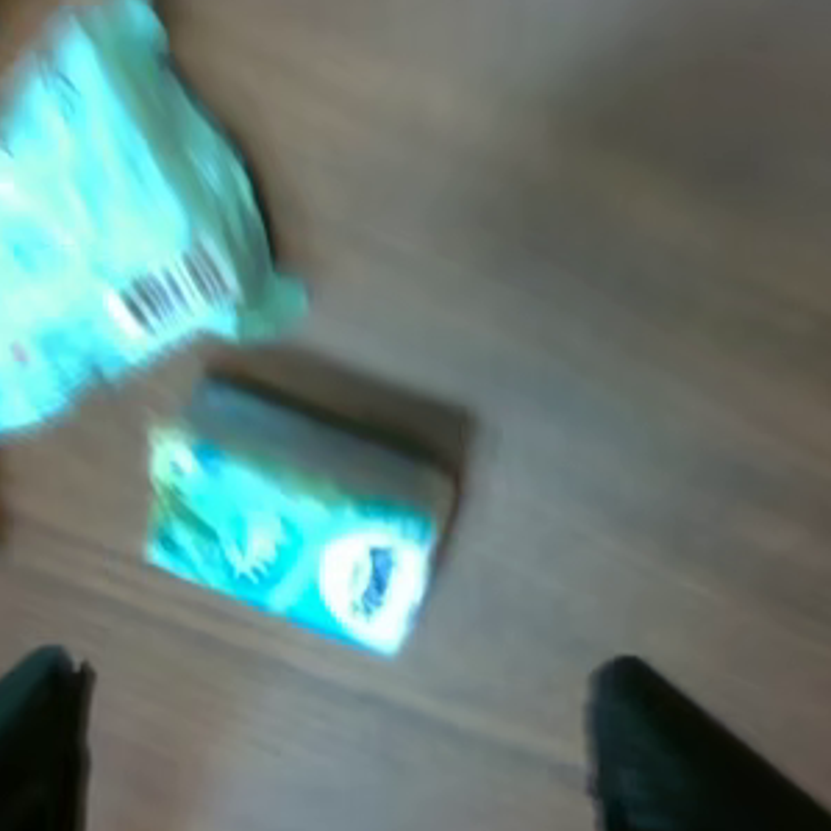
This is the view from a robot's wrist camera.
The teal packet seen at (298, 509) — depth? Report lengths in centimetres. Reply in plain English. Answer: The teal packet seen at (298, 509) lies at roughly 21.7 centimetres from the camera.
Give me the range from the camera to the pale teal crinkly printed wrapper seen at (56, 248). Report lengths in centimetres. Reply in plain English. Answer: The camera sees the pale teal crinkly printed wrapper seen at (56, 248) at a depth of 21.2 centimetres.
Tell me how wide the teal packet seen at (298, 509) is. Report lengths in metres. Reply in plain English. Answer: Side to side, the width of the teal packet seen at (298, 509) is about 0.051 metres.
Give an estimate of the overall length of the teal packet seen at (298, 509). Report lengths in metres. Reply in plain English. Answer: The true length of the teal packet seen at (298, 509), not its pixel size, is 0.074 metres.
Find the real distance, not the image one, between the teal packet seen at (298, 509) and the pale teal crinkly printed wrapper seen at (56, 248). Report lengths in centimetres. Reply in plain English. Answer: The distance from the teal packet seen at (298, 509) to the pale teal crinkly printed wrapper seen at (56, 248) is 8.4 centimetres.
